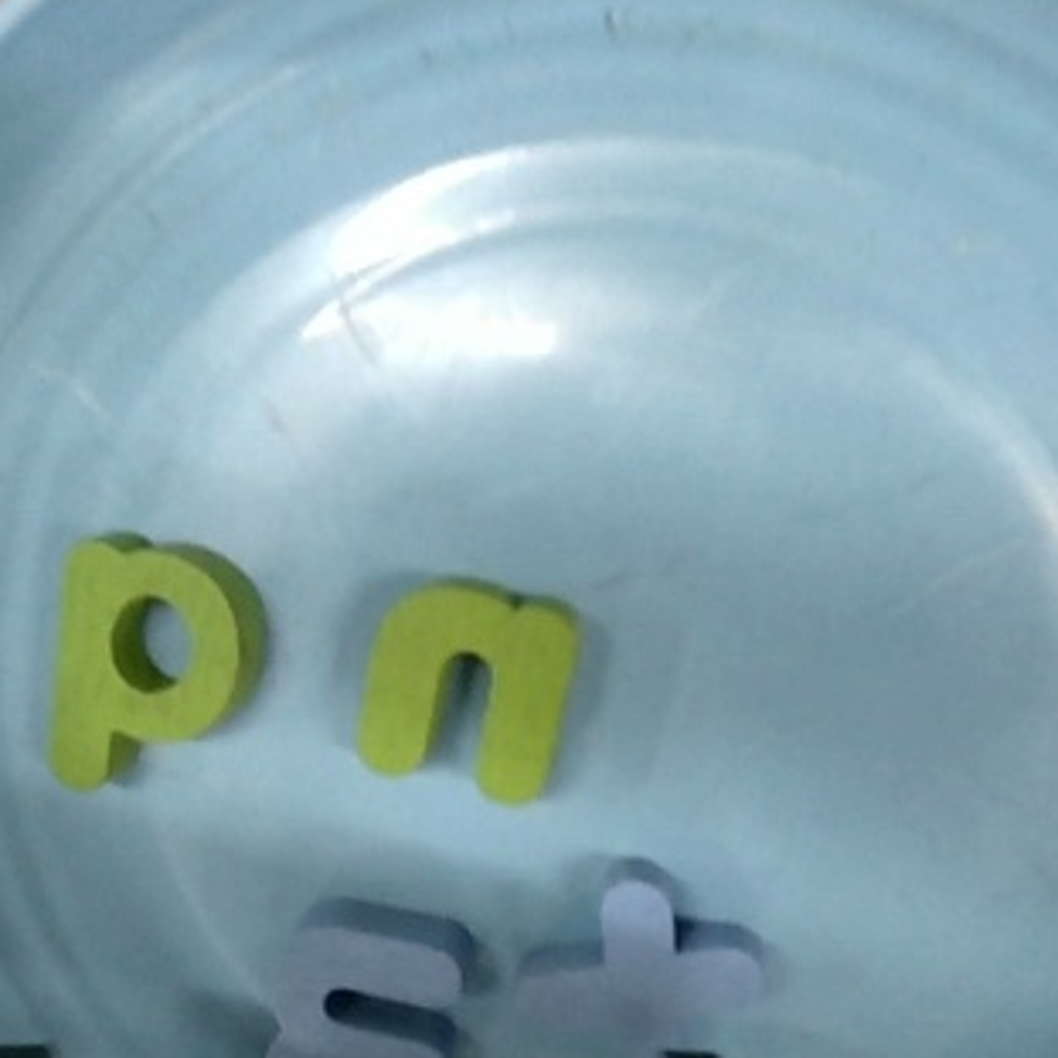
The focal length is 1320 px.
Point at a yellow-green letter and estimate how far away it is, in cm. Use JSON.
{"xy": [120, 702], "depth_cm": 16.2}
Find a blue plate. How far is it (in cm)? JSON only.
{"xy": [913, 270], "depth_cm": 14.2}
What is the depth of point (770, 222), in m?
0.144
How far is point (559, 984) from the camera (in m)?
0.161
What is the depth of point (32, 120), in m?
0.140
